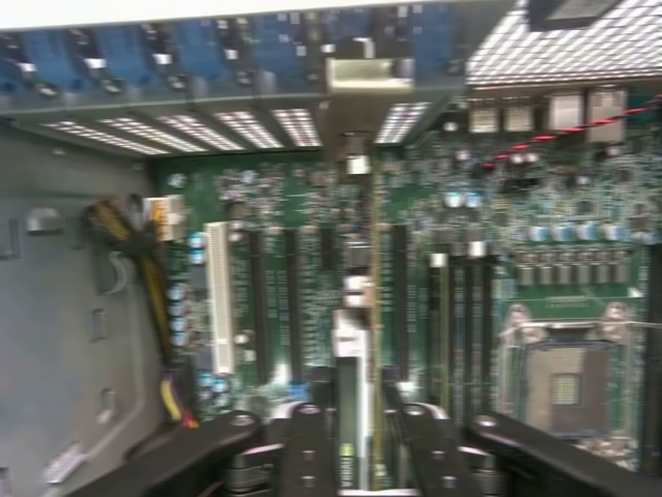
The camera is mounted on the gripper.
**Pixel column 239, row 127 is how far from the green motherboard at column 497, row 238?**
15.4 centimeters

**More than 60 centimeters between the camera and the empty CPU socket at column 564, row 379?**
No

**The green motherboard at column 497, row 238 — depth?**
23.1 centimeters

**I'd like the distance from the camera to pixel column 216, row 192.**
23.5 centimeters

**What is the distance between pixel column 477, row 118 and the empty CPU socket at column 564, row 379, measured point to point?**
15.8 centimeters

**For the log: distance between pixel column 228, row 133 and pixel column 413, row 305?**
13.9 centimeters

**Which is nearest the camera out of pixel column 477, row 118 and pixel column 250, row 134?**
Pixel column 250, row 134

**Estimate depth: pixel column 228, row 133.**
17.1 centimeters

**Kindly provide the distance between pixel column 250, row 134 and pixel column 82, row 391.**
13.3 centimeters

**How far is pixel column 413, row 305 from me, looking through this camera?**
23.7 centimeters

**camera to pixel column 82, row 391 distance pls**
17.3 centimeters

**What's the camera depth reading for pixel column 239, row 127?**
16.4 centimeters

